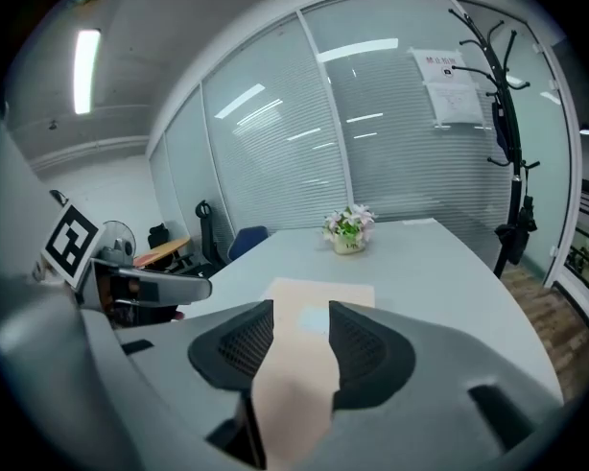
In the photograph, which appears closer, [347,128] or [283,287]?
[283,287]

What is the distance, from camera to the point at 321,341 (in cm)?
19.1

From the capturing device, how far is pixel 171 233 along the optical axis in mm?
2264

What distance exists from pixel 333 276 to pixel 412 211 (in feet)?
2.04

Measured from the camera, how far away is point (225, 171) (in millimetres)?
1106

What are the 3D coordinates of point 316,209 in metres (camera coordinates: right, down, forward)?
(0.136, -0.164, 0.896)

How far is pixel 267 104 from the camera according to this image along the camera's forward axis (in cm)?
74.6

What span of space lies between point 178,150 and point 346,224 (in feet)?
6.72

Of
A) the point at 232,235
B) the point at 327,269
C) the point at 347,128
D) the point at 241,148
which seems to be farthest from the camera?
the point at 232,235

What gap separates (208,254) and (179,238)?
4.508 ft

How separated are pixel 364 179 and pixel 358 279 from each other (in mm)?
576

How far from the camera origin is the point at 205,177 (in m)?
1.24

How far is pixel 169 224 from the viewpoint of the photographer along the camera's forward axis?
2.18 m

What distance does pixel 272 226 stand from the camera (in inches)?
43.38

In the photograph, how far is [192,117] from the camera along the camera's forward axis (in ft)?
3.47

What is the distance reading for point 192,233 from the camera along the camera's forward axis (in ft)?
5.84

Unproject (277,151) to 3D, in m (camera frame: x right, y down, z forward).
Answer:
(-0.112, -0.548, 0.854)

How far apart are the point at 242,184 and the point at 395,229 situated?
3.561 feet

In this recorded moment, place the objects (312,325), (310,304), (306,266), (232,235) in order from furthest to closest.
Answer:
(232,235) > (306,266) > (310,304) > (312,325)

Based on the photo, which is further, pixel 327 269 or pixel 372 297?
pixel 327 269

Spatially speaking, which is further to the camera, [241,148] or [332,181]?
[241,148]

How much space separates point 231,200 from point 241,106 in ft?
2.49

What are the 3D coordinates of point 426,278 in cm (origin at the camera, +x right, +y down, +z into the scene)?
(34.2, 11.6, 28.8)
